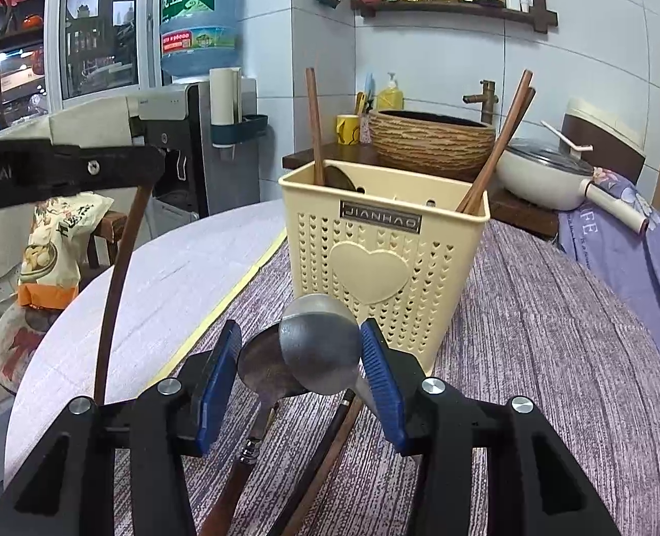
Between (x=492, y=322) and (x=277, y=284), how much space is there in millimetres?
251

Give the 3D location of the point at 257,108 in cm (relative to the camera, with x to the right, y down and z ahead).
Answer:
(-24.0, -53.9, 94.9)

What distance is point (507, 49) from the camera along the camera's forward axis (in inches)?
29.54

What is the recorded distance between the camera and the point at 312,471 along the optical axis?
184mm

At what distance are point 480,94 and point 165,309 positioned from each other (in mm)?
1033

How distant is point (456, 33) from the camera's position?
0.812m

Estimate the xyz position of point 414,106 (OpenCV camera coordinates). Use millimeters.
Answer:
(333, -598, 1046)

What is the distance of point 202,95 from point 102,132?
414mm

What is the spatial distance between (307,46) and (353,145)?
39.3 centimetres

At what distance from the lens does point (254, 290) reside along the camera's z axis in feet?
1.161

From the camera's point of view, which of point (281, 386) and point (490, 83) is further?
point (490, 83)

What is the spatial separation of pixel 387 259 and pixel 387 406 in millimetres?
130

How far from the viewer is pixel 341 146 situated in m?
1.051

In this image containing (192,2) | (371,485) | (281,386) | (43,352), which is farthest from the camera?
(192,2)

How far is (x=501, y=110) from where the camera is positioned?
2.878ft

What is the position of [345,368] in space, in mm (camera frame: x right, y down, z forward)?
(7, 40, 120)

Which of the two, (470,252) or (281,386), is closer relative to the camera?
(281,386)

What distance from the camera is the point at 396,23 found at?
897mm

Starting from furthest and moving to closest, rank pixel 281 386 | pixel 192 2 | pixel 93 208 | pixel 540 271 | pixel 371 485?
pixel 192 2, pixel 93 208, pixel 540 271, pixel 371 485, pixel 281 386

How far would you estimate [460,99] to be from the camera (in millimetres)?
940

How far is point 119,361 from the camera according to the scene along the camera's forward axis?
0.797 feet

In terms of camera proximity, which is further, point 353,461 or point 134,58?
point 134,58
